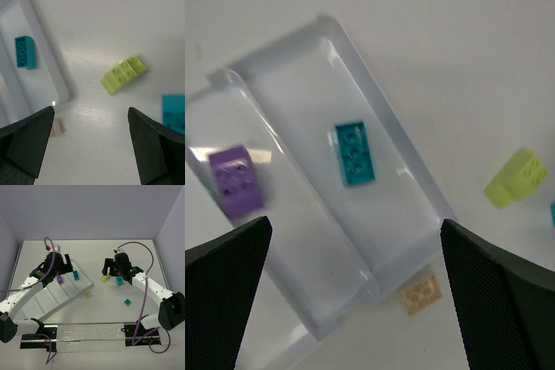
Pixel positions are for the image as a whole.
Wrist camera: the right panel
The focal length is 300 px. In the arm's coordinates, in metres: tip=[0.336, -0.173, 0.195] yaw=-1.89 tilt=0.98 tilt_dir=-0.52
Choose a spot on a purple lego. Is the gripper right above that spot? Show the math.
Purple lego: pixel (236, 179)
Going straight down, the gripper lands at: (313, 213)
Gap right in the image ≈ -0.072 m
Gap up in the image ≈ 0.030 m
Image right, in the arm's axes = (cos(yaw), sin(yaw)) = (cos(-1.89), sin(-1.89)) = (-0.314, -0.949)
Image up, in the arm's axes = (-sin(yaw), cos(yaw)) = (0.949, -0.314)
Move = gap right × image right + gap up × image up = -0.072 × (-0.314, -0.949) + 0.030 × (0.949, -0.314) = (0.051, 0.059) m
Goal = tip + move = (0.336, -0.173) + (0.051, 0.059) = (0.387, -0.114) m
Distance to move = √(0.051² + 0.059²) = 0.078 m
Lined up (within 0.02 m)? 0.078 ≥ 0.02, so no
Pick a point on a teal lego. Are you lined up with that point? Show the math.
Teal lego: pixel (355, 153)
Going straight down, the gripper lands at: (313, 213)
Gap right in the image ≈ 0.039 m
Gap up in the image ≈ 0.063 m
Image right, in the arm's axes = (cos(yaw), sin(yaw)) = (cos(-1.89), sin(-1.89)) = (-0.314, -0.949)
Image up, in the arm's axes = (-sin(yaw), cos(yaw)) = (0.949, -0.314)
Move = gap right × image right + gap up × image up = 0.039 × (-0.314, -0.949) + 0.063 × (0.949, -0.314) = (0.048, -0.057) m
Goal = tip + move = (0.336, -0.173) + (0.048, -0.057) = (0.384, -0.230) m
Distance to move = √(0.048² + (-0.057)²) = 0.075 m
Lined up (within 0.02 m)? 0.075 ≥ 0.02, so no
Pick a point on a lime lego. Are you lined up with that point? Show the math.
Lime lego: pixel (516, 177)
Going straight down, the gripper lands at: (313, 213)
Gap right in the image ≈ 0.233 m
Gap up in the image ≈ 0.045 m
Image right, in the arm's axes = (cos(yaw), sin(yaw)) = (cos(-1.89), sin(-1.89)) = (-0.314, -0.949)
Image up, in the arm's axes = (-sin(yaw), cos(yaw)) = (0.949, -0.314)
Move = gap right × image right + gap up × image up = 0.233 × (-0.314, -0.949) + 0.045 × (0.949, -0.314) = (-0.030, -0.235) m
Goal = tip + move = (0.336, -0.173) + (-0.030, -0.235) = (0.306, -0.408) m
Distance to move = √((-0.030)² + (-0.235)²) = 0.237 m
Lined up (within 0.02 m)? 0.237 ≥ 0.02, so no
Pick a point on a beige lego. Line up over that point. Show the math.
Beige lego: pixel (422, 293)
Going straight down, the gripper lands at: (313, 213)
Gap right in the image ≈ 0.130 m
Gap up in the image ≈ -0.092 m
Image right, in the arm's axes = (cos(yaw), sin(yaw)) = (cos(-1.89), sin(-1.89)) = (-0.314, -0.949)
Image up, in the arm's axes = (-sin(yaw), cos(yaw)) = (0.949, -0.314)
Move = gap right × image right + gap up × image up = 0.130 × (-0.314, -0.949) + (-0.092) × (0.949, -0.314) = (-0.128, -0.094) m
Goal = tip + move = (0.336, -0.173) + (-0.128, -0.094) = (0.208, -0.267) m
Distance to move = √((-0.128)² + (-0.094)²) = 0.159 m
Already lined up (within 0.02 m)? 0.159 ≥ 0.02, so no
